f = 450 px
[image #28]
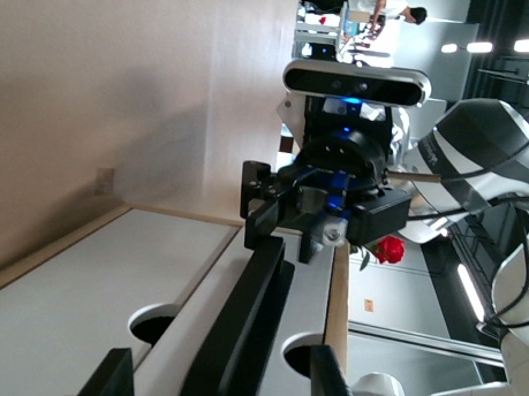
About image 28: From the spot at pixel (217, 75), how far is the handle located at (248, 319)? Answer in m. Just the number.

0.512

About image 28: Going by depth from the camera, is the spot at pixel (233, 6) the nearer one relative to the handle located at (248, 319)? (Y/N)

N

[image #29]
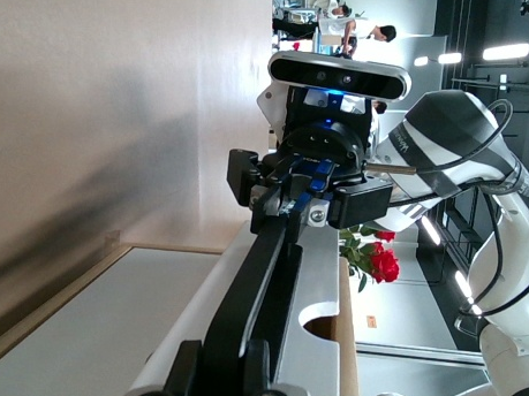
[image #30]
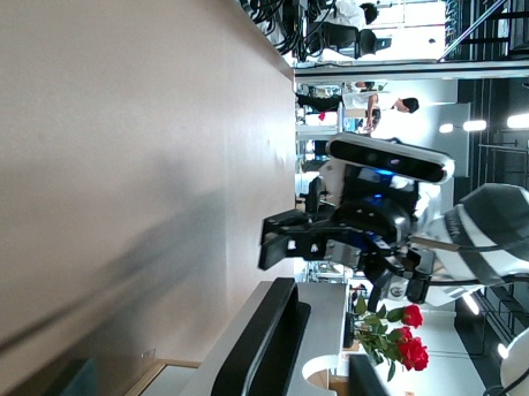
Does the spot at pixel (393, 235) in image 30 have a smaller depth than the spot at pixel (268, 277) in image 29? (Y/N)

N

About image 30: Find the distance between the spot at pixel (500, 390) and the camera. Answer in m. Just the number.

0.620

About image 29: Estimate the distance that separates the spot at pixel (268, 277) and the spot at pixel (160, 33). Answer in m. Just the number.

0.374

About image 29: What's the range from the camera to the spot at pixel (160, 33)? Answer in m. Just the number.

0.481

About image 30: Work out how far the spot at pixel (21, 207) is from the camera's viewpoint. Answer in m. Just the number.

0.265

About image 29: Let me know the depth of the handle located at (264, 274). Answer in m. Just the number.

0.194

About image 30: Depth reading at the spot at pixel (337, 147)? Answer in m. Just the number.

0.428

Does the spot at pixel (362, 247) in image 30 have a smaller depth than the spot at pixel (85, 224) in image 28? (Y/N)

N

